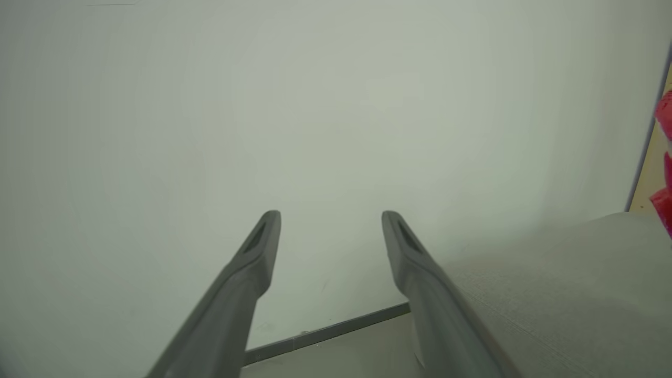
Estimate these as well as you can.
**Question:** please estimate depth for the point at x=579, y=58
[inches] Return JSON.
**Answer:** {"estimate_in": 28.7}

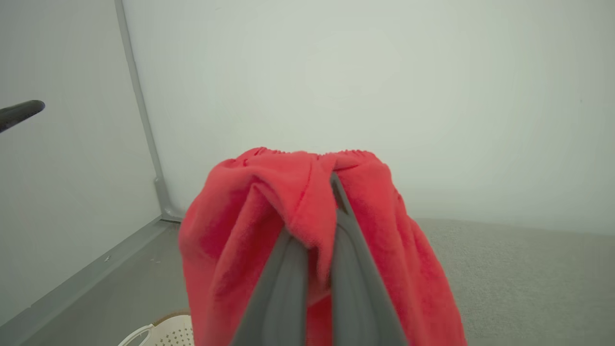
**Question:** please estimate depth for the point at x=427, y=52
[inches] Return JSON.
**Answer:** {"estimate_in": 23.7}

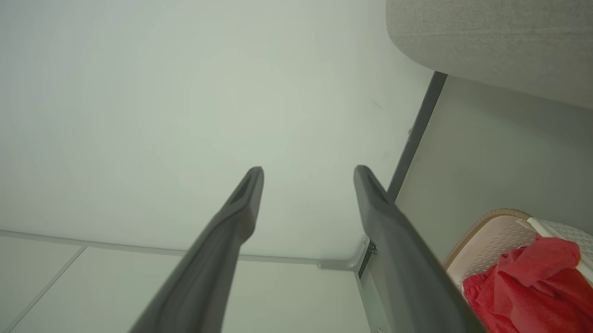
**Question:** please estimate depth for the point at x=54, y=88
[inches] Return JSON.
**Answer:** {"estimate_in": 26.2}

